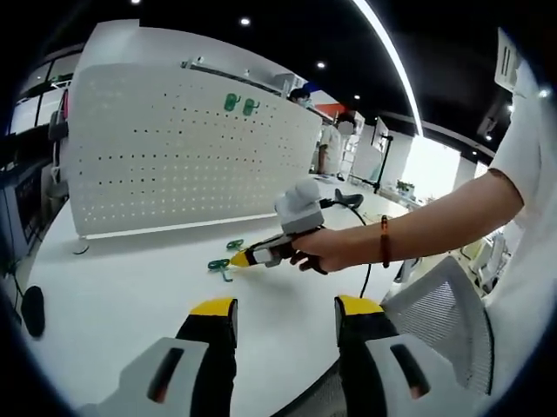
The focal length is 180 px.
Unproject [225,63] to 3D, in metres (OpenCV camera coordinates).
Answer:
(-0.903, -2.349, 2.085)

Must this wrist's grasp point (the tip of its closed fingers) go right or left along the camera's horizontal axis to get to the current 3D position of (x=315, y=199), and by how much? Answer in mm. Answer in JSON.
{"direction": "right", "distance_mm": 50}

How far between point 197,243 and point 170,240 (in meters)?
0.067

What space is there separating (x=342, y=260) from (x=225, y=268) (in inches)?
8.46

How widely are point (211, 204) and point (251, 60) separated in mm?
3200

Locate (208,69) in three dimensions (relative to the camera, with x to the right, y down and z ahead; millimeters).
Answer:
(-893, -1720, 1562)

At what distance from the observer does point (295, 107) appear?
1.583ft

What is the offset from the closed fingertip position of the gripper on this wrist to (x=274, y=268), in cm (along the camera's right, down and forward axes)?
(-1.5, 6.6, 24.5)

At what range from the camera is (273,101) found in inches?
16.83

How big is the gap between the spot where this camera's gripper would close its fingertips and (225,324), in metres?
0.055

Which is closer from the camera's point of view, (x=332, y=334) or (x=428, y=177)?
(x=332, y=334)

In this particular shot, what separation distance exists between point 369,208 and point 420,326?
3.256 feet

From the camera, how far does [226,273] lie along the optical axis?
320 mm

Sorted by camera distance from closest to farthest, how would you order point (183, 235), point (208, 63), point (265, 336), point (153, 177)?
1. point (265, 336)
2. point (153, 177)
3. point (183, 235)
4. point (208, 63)

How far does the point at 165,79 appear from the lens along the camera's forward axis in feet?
0.768

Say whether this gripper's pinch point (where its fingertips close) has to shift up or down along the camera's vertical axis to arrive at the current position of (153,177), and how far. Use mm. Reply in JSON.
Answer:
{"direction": "up", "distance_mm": 125}

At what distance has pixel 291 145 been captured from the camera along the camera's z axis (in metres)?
0.542

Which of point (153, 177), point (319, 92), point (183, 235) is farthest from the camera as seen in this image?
point (319, 92)

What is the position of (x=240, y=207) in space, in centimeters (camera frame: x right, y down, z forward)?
(-12.1, -1.6, 51.5)

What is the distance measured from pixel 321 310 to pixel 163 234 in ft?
1.232

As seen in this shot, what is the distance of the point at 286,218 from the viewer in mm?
268

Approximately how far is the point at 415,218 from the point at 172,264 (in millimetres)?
405

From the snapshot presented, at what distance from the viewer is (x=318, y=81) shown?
3.387 meters

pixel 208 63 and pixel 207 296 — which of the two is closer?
pixel 207 296

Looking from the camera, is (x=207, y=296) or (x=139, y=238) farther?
(x=139, y=238)

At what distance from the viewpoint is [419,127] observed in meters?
3.410

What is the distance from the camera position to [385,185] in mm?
3239
